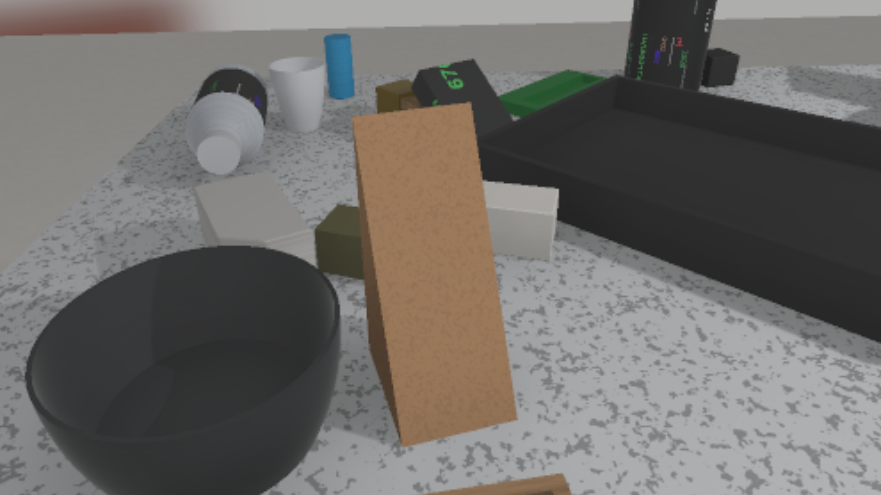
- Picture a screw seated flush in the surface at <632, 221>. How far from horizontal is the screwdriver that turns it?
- 0°
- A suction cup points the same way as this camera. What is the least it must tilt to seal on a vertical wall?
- 32°
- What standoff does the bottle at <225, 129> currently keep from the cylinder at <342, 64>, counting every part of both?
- 8 cm
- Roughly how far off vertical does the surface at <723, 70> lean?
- 0°
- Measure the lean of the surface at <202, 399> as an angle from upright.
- 90°
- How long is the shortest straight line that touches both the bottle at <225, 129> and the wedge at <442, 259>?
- 21 cm
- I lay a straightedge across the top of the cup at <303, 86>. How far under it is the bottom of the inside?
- 6 cm
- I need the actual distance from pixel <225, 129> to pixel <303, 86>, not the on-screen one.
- 10 cm
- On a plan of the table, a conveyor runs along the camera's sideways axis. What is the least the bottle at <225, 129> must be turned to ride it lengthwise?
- 79°
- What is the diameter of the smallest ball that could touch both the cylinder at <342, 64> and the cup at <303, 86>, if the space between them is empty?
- 5 cm
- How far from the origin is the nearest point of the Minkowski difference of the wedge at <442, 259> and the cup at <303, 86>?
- 29 cm
